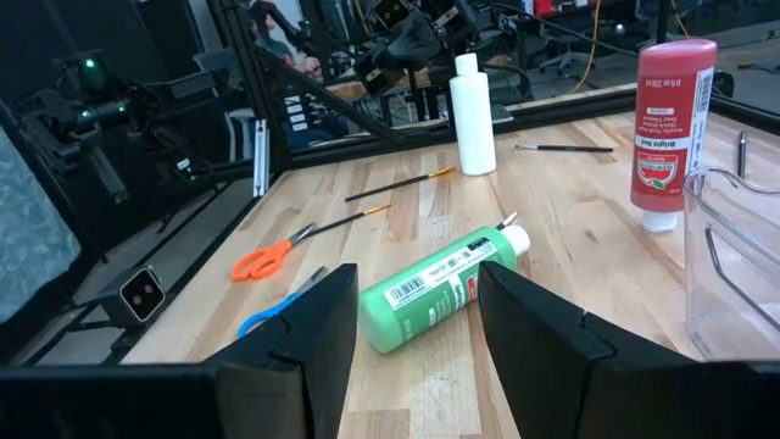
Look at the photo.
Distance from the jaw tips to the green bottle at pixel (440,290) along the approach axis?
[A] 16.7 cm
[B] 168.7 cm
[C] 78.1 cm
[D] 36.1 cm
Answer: A
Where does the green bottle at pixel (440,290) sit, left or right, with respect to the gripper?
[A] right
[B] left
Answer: A
